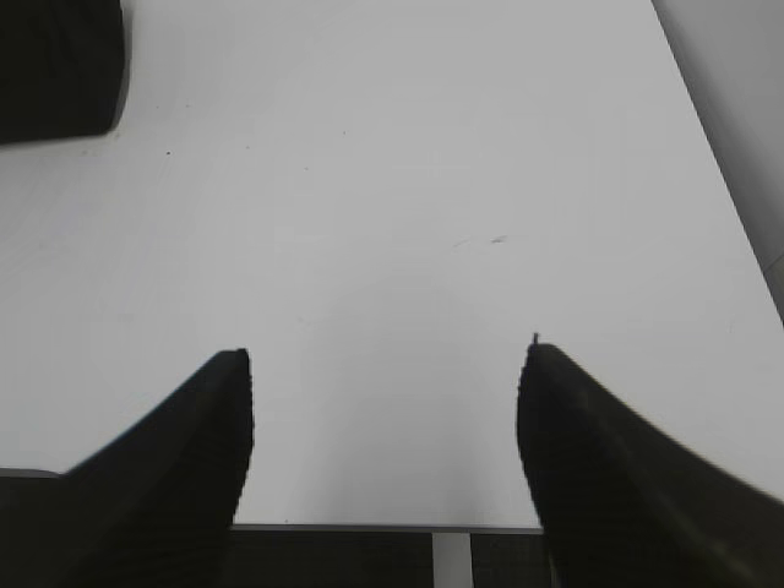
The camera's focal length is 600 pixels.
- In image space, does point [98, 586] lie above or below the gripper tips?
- below
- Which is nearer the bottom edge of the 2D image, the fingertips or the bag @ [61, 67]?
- the fingertips
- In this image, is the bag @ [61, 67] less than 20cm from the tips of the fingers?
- no
